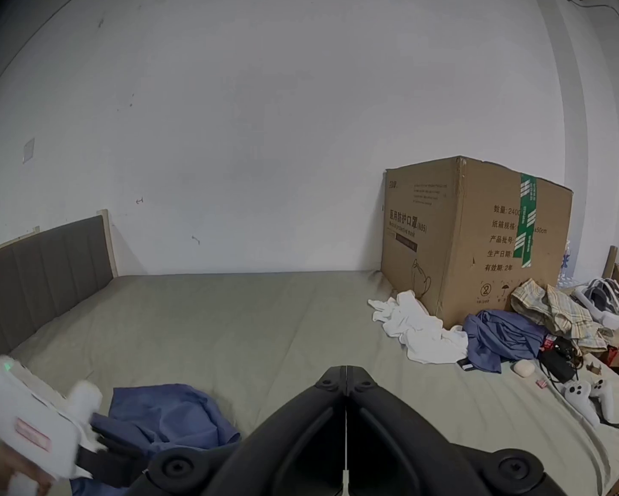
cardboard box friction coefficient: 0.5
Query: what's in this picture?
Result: A robot gripper over a bed-like surface with crumpled cloths, a big cardboard box against a wall, and some clutter including game controllers on the right.
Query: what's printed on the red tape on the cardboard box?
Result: The tape on the box is green with white markings, not red.
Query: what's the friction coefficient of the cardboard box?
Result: The cardboard box's friction coefficient is 0.5.
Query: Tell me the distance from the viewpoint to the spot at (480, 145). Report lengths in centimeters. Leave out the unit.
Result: 102.6
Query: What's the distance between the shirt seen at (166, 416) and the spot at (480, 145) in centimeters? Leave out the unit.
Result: 161.7
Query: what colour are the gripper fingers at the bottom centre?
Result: The gripper fingers are black.
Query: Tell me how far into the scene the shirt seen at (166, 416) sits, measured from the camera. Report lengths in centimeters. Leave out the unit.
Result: 31.0
